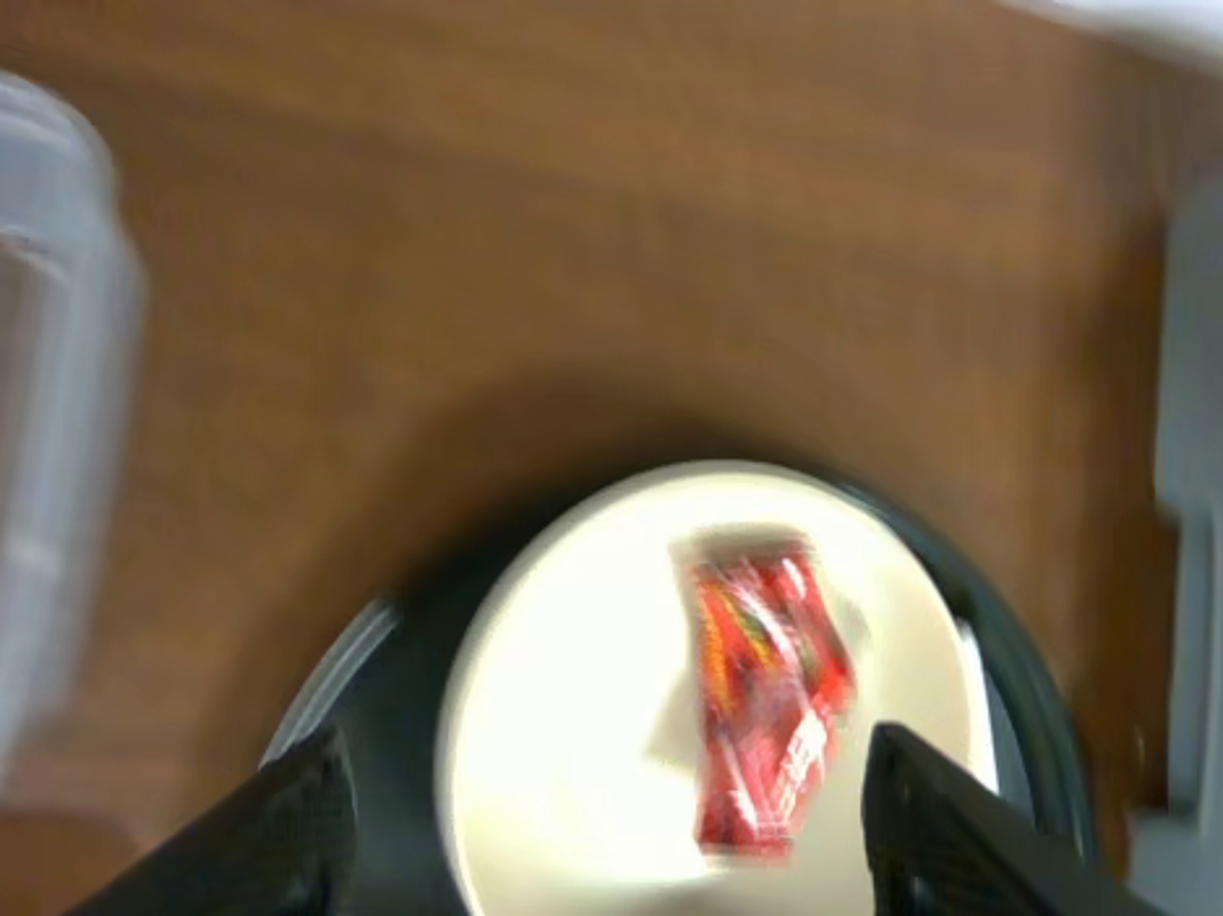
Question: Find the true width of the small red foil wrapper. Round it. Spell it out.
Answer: six centimetres

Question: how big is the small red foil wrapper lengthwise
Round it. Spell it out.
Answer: twelve centimetres

